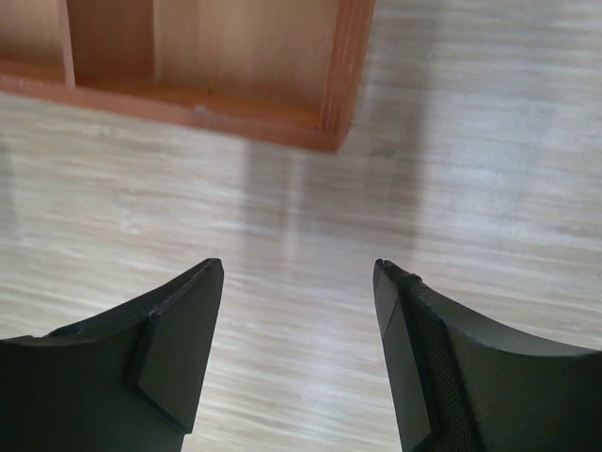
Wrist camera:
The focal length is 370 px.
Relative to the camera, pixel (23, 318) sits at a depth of 24.5 cm.
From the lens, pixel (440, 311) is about 9.4 cm away.
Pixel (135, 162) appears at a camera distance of 18.0 cm.
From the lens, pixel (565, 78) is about 13.0 cm away.
